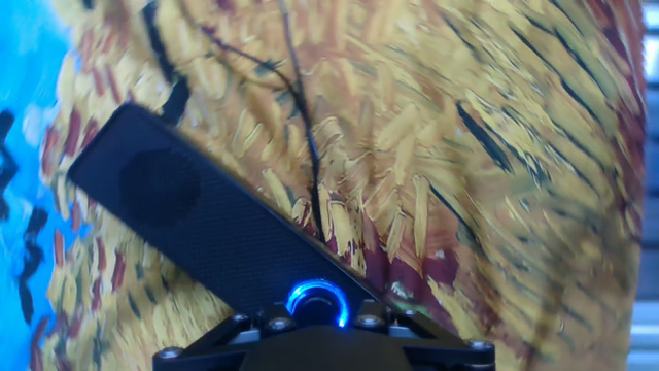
Q1. does the spot at (540, 292) sit further than 70 centimetres away from the lens
Answer yes or no.
A1. no

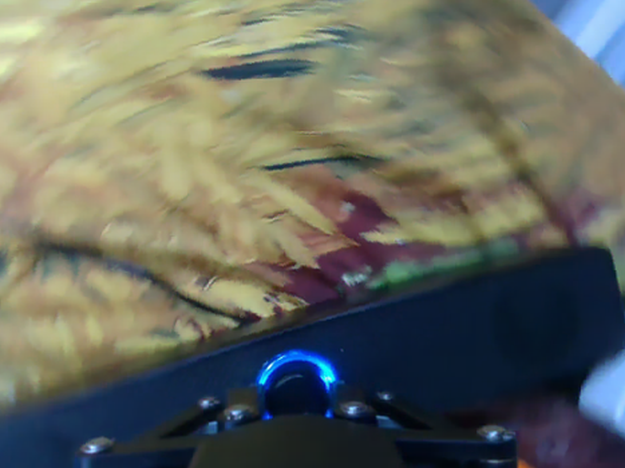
Q2. does the spot at (84, 32) sit further than 10 centimetres away from the lens
Answer yes or no.
A2. yes

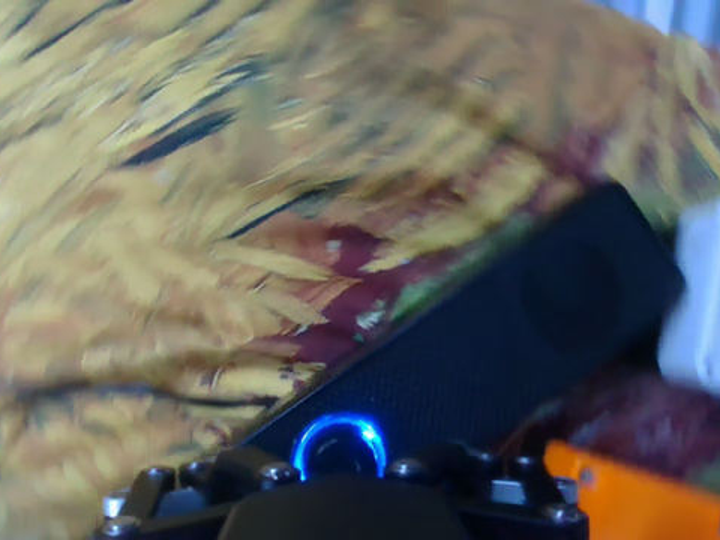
Q3. does the knob at (339, 447) sit further than 46 centimetres away from the lens
Answer yes or no.
A3. no

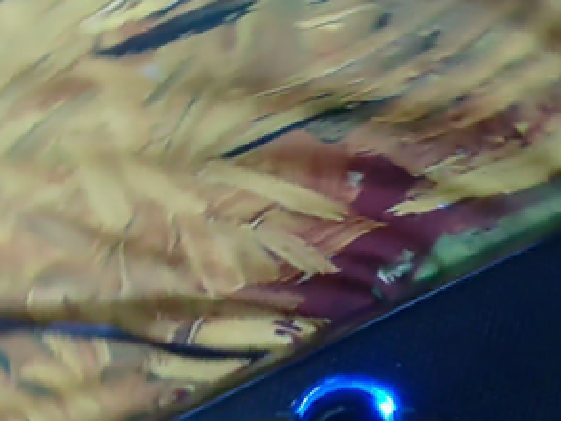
Q4. does the spot at (458, 353) sit further than 60 centimetres away from the lens
Answer yes or no.
A4. no

